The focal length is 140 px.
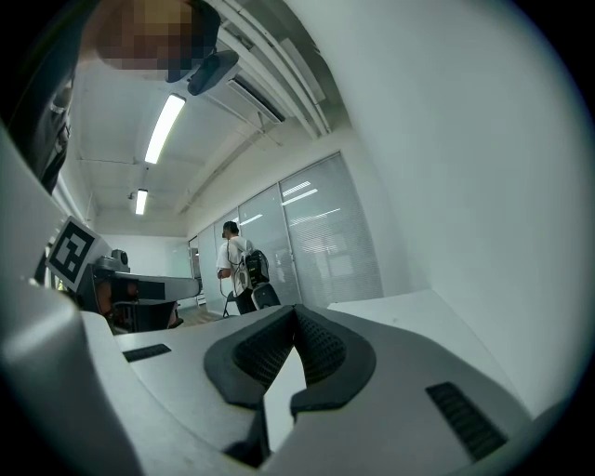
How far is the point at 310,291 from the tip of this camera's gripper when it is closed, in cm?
193.7

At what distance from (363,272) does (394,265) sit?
0.361 m

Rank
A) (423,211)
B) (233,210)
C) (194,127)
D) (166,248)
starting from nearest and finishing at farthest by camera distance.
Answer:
(423,211) → (194,127) → (233,210) → (166,248)

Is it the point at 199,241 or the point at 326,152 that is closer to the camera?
the point at 326,152

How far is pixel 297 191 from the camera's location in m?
2.046

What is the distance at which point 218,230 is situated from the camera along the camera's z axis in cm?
316.9

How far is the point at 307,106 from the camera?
1299 mm

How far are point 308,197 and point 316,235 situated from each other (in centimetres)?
55.8

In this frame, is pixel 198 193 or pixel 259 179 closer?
pixel 259 179

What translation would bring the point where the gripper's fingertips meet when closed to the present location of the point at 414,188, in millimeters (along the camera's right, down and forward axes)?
(605, -299, 457)

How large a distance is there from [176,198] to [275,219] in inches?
141.97

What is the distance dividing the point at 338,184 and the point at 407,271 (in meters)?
1.310

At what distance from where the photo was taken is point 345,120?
5.325 feet

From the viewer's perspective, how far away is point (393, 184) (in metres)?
0.928

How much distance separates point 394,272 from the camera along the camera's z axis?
1326 millimetres

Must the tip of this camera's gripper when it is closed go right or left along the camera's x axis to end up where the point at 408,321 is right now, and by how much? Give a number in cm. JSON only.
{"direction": "right", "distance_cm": 43.1}

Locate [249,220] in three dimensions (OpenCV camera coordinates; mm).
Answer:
(-859, -304, 2556)

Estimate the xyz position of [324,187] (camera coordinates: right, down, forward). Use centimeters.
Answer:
(39.9, -67.2, 181.9)

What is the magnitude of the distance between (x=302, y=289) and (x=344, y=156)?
1.928 m

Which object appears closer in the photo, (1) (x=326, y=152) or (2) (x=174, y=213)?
(1) (x=326, y=152)

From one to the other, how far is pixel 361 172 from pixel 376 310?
5.099ft

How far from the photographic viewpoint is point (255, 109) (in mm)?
1774

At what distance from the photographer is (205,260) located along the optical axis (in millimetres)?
3502

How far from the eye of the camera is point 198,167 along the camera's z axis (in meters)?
2.666

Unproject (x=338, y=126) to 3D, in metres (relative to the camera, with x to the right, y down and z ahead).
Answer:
(0.629, -1.594, 1.680)

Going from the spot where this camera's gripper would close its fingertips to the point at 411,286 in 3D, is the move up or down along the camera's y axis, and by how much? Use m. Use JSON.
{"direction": "down", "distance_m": 0.453}

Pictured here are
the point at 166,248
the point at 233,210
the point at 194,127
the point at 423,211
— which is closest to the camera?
the point at 423,211
